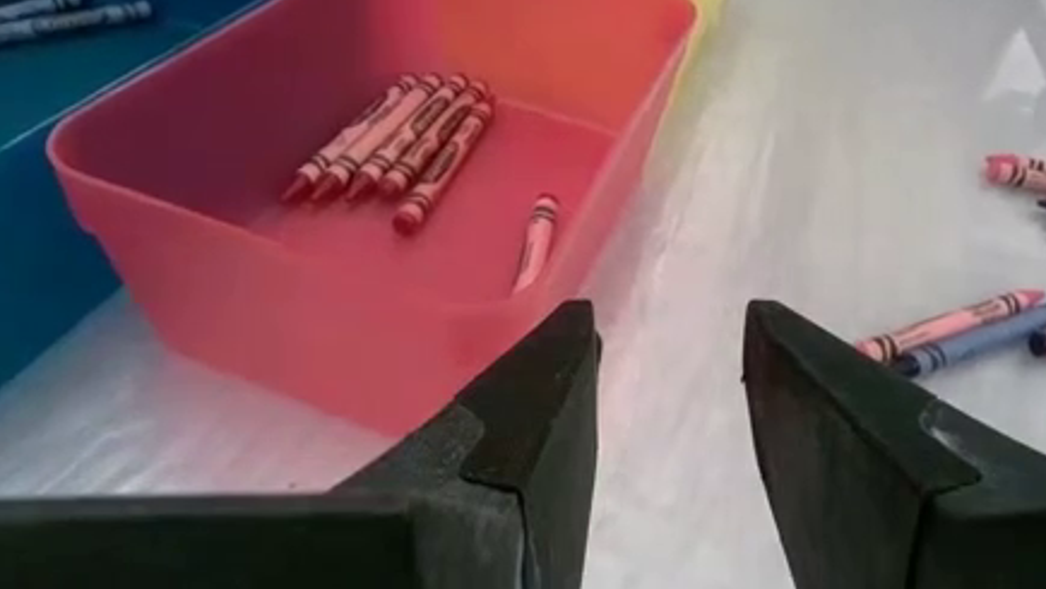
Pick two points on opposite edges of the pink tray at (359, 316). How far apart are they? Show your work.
Real size ~ 20.4 cm
Edge pixels: (153, 321), (694, 13)
Apparent size = sqrt((694 - 153)**2 + (321 - 13)**2) = 623 px
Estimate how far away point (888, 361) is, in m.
0.249
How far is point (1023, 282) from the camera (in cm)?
30.0
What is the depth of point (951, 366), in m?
0.256
